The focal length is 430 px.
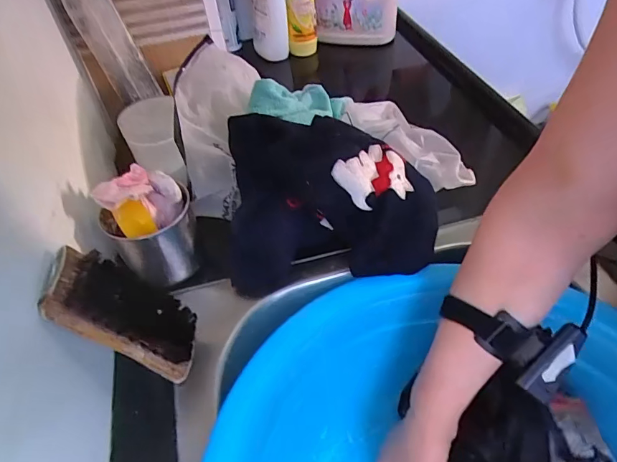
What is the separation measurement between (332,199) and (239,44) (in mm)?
536

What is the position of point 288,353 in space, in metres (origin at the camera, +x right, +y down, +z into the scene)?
(-0.021, 0.125, 0.439)

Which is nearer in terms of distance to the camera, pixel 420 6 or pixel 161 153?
pixel 161 153

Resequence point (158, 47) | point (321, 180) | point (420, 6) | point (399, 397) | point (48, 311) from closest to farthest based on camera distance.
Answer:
1. point (48, 311)
2. point (321, 180)
3. point (399, 397)
4. point (158, 47)
5. point (420, 6)

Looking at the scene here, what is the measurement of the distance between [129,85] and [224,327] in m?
0.339

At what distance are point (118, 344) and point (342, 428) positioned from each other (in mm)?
283

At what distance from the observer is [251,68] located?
592 millimetres

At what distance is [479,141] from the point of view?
124.0 cm

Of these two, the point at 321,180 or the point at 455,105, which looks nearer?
the point at 321,180

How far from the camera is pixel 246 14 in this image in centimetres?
80.3

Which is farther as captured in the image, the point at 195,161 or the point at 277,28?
the point at 277,28

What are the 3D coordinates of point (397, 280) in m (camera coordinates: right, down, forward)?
(0.096, 0.053, 0.463)

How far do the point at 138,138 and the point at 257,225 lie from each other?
0.606ft

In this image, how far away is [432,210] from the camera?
19.56 inches

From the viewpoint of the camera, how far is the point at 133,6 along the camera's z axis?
0.547 metres

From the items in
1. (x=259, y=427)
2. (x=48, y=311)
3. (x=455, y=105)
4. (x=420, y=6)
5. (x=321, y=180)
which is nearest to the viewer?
(x=48, y=311)

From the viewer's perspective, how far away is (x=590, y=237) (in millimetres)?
312

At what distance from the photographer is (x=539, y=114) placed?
122.1 centimetres

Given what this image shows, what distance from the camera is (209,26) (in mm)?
603

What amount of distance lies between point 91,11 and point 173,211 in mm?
263

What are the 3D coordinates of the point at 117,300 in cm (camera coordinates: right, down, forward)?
(-15.0, 5.5, 33.9)

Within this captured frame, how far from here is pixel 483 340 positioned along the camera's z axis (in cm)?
35.6

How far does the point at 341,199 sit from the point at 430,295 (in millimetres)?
144
